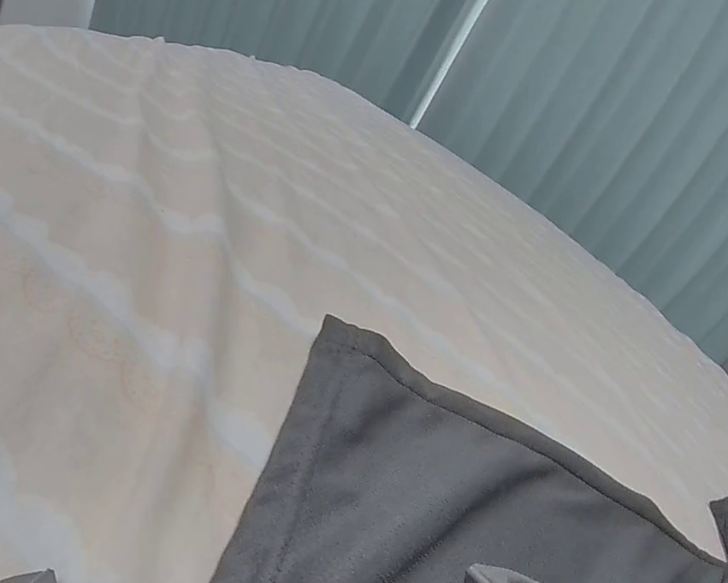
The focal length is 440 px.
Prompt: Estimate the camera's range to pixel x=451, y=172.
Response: About 87.4 cm

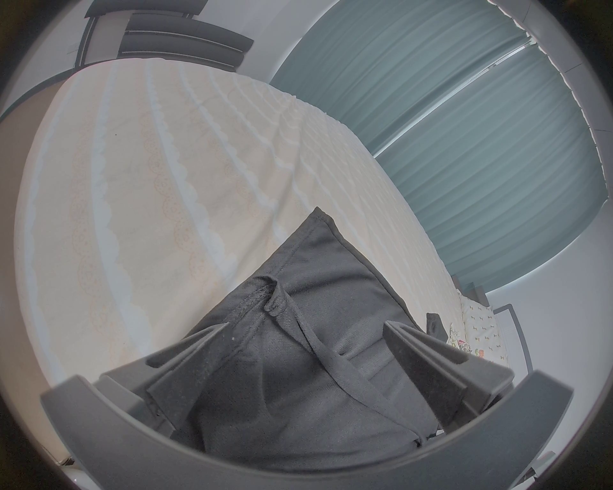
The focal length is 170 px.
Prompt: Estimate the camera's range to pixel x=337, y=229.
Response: About 23.3 cm

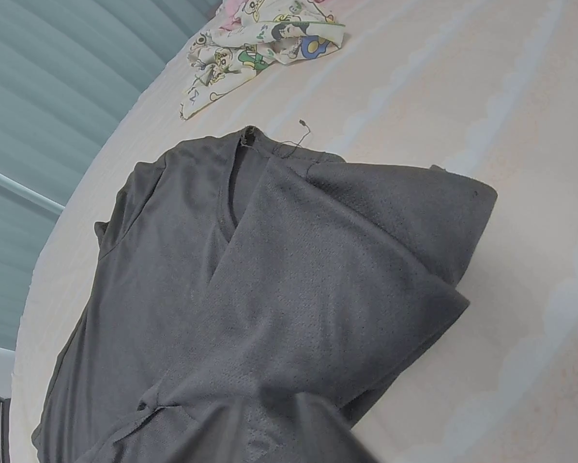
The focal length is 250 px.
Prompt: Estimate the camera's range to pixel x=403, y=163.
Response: About 13.9 cm

